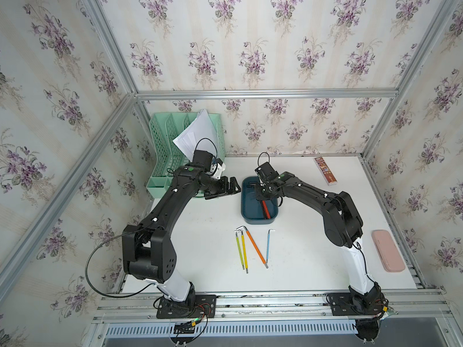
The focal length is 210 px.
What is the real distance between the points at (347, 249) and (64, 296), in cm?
83.7
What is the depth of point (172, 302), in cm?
63.2
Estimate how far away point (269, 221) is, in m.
0.95
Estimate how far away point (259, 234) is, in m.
0.92
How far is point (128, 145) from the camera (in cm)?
95.1
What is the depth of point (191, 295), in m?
0.66
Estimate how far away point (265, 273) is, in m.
0.82
